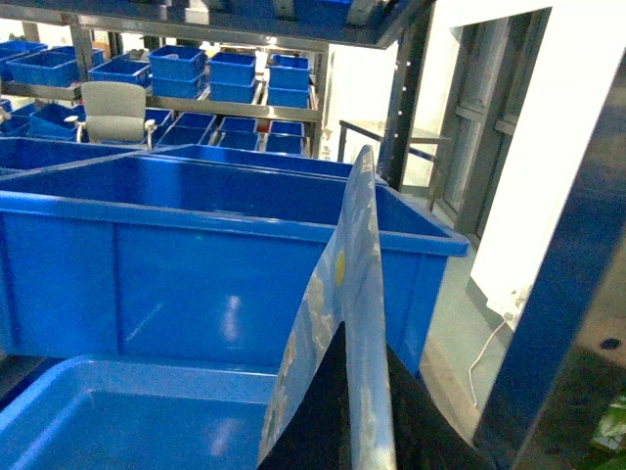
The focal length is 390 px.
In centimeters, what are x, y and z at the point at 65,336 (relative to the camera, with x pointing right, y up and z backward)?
(-25.3, -9.2, -38.0)

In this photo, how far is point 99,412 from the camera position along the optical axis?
0.354m

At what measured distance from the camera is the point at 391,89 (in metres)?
0.829

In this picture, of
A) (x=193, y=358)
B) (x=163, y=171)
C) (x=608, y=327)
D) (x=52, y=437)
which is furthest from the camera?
(x=163, y=171)

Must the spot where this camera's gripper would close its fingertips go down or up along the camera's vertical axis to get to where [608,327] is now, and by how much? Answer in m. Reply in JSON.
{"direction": "down", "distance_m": 0.028}

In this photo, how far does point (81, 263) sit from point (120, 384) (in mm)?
125

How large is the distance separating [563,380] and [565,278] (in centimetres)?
6.6

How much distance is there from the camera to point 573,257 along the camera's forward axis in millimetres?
235

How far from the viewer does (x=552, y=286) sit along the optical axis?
0.253 metres

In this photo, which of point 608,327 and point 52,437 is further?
point 52,437

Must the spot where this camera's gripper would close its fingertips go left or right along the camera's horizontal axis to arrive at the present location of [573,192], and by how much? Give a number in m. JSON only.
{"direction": "right", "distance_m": 0.145}

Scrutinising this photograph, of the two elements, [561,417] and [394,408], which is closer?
[394,408]

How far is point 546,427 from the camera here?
0.266m

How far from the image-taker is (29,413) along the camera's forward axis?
0.313 meters

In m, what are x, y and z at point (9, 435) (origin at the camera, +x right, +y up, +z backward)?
(-0.236, -0.145, -0.292)

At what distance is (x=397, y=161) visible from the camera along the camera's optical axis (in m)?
0.843

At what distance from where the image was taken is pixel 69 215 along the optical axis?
1.096 ft

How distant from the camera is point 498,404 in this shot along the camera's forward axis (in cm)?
30.8

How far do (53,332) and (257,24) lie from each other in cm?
74.1

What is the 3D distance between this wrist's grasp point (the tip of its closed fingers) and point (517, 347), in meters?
0.236

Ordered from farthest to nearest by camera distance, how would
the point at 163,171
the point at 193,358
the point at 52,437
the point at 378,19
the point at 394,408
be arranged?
1. the point at 378,19
2. the point at 163,171
3. the point at 193,358
4. the point at 52,437
5. the point at 394,408

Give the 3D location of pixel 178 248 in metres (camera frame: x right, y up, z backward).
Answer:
(-0.132, -0.005, -0.357)

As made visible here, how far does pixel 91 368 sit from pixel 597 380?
42.0 centimetres

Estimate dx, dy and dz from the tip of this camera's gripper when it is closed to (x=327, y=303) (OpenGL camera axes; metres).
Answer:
(-0.007, 0.002, -0.032)

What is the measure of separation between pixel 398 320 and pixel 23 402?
33.6 cm

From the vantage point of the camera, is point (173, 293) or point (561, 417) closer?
point (561, 417)

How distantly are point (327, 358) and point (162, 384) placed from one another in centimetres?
36.4
